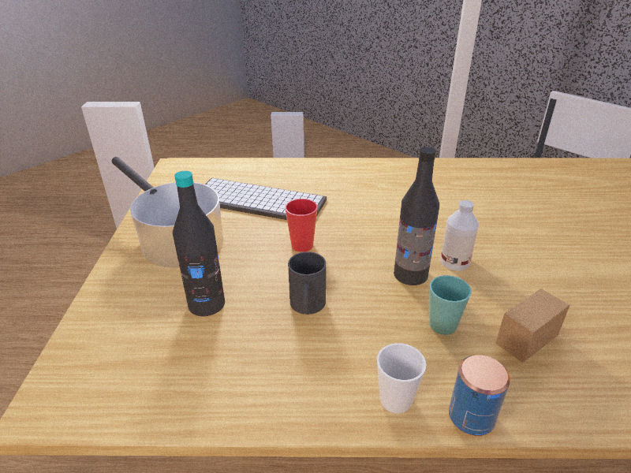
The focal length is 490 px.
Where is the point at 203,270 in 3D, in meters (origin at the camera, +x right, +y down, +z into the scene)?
(-0.212, 0.065, 0.918)

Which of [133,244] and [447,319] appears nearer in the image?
[447,319]

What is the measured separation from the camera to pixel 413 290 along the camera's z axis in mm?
1043

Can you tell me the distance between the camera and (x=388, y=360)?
0.804 metres

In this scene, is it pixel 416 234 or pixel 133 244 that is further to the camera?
pixel 133 244

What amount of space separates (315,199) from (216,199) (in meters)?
0.281

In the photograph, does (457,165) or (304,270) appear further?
(457,165)

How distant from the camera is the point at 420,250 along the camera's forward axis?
3.287 ft

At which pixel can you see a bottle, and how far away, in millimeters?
[460,237], 1046 millimeters

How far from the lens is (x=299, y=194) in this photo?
1.348 m

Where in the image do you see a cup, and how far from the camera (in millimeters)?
[401,368], 815 millimeters

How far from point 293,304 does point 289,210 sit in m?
0.252

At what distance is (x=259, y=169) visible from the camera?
4.955 ft

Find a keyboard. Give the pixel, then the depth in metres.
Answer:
(259, 198), 1.331 metres

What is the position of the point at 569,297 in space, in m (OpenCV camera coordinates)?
(0.534, 0.128, 1.022)

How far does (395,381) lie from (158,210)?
2.483 ft

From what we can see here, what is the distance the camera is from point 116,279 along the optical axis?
1079 mm

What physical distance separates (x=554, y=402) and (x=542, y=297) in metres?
0.190

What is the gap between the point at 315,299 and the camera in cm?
96.7

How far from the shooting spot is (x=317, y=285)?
3.115 feet
